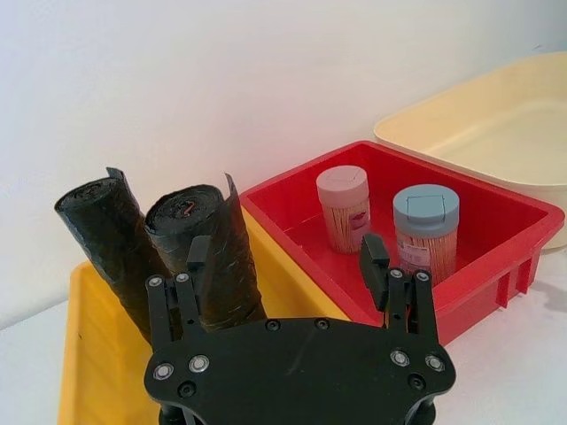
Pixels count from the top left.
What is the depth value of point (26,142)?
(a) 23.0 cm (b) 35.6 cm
b
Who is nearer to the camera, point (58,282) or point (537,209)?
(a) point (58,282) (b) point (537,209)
b
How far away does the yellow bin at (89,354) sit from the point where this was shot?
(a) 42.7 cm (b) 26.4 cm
b
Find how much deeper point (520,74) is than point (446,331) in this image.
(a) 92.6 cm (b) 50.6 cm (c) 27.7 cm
c
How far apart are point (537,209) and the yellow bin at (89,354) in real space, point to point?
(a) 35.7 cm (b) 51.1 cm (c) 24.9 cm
a
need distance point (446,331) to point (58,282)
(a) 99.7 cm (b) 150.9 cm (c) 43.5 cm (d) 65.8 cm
c
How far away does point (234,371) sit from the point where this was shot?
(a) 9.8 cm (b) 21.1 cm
a
